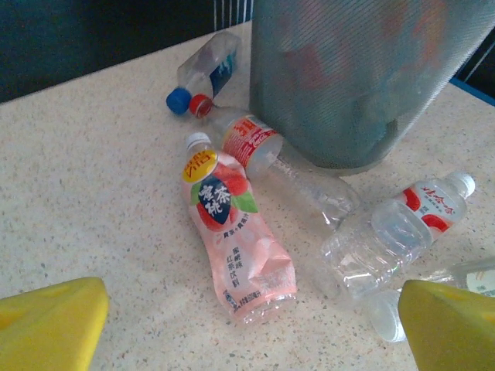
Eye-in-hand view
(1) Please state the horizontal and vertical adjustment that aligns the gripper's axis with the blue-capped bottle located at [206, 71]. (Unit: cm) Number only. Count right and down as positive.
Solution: [-6, -2]
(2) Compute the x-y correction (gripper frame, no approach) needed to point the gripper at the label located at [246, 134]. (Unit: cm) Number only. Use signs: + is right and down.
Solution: [-1, 3]
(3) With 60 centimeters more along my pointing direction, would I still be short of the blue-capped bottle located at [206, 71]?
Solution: Nope.
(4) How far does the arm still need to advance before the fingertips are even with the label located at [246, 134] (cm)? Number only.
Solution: 26
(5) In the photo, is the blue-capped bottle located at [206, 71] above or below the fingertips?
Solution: Above.
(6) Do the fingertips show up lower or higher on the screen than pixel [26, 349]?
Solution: Higher.
